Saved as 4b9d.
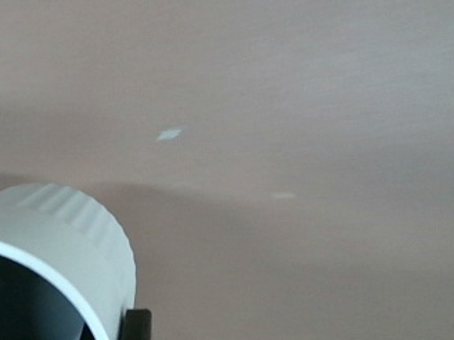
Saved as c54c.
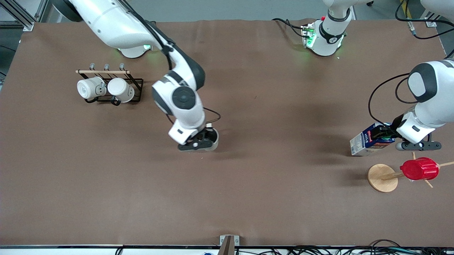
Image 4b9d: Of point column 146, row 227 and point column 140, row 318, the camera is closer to point column 140, row 318.
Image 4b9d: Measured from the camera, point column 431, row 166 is 27.8 cm away.
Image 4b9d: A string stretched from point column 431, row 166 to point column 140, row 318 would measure 18.2 cm.
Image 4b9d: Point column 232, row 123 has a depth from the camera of 26.1 cm.
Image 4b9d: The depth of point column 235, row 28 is 25.4 cm.
